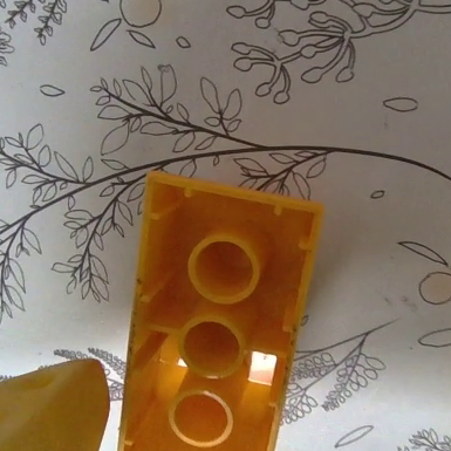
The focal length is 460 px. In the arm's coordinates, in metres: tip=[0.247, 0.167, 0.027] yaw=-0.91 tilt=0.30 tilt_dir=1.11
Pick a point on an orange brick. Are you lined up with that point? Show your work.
Orange brick: at (217, 341)
Where the gripper would land: (286, 380)
Gap right in the picture: about -0.015 m
Gap up in the picture: about 0.009 m
Picture right, in the arm's axes = (cos(yaw), sin(yaw)) = (cos(-0.91), sin(-0.91)) = (0.614, -0.790)
Picture up, in the arm's axes = (-sin(yaw), cos(yaw)) = (0.790, 0.614)
Move = gap right * picture right + gap up * picture up = -0.015 * (0.614, -0.790) + 0.009 * (0.790, 0.614) = (-0.002, 0.017) m
New position = tip + move = (0.247, 0.167) + (-0.002, 0.017) = (0.245, 0.184) m
Length of the move = sqrt((-0.002)^2 + 0.017^2) = 0.017 m
Lined up (within 0.02 m)? 0.017 < 0.02, so yes
